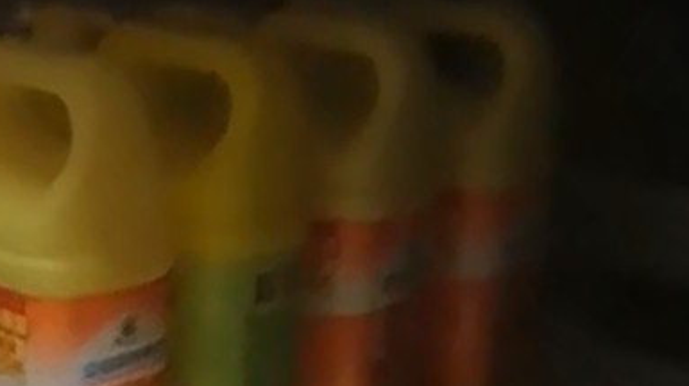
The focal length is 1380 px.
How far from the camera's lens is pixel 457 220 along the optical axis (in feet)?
2.013

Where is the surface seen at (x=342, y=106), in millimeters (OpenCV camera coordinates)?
(-1, -34, 555)

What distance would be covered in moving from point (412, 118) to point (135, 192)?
0.492 ft

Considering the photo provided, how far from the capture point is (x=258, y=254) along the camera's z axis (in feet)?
1.689

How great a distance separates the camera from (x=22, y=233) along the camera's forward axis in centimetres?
45.1

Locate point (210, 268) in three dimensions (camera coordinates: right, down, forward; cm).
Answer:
(-4.9, 2.8, 49.9)

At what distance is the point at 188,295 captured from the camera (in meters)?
0.497

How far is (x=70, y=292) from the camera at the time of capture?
455mm

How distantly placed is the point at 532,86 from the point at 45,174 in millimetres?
248

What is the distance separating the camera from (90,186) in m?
0.450

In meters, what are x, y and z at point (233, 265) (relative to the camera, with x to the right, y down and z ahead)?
(-0.041, 0.027, 0.506)

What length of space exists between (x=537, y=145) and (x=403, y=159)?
0.280 feet

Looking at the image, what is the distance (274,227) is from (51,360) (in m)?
0.105

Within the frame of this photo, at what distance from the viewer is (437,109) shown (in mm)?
596

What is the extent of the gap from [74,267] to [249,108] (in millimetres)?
95

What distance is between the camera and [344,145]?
551 mm

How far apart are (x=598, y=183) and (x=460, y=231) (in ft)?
0.898

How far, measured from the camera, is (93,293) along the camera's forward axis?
461mm
